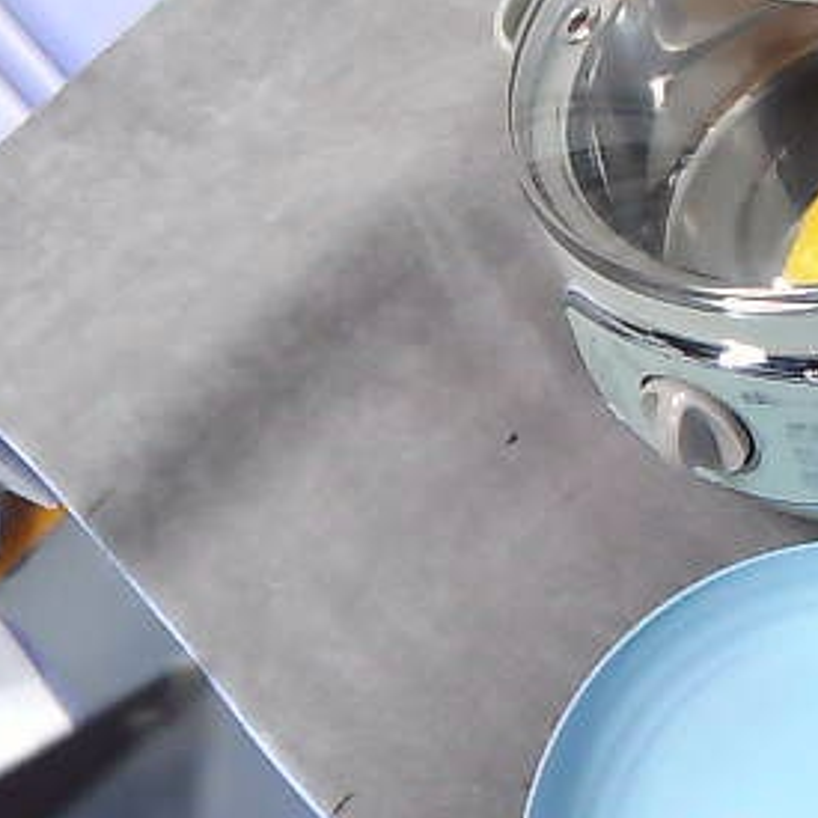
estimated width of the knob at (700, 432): 3.6 cm
